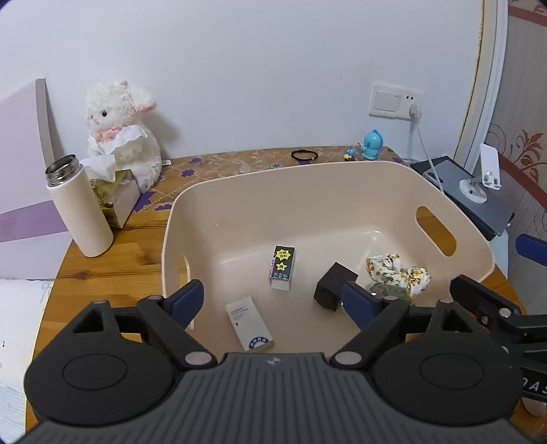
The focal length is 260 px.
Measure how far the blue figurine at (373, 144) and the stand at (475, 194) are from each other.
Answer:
Just about 341 millimetres.
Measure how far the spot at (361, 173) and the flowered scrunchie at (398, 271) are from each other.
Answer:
Just about 135 millimetres.
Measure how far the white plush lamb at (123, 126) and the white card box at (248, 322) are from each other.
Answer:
Just about 408 millimetres.
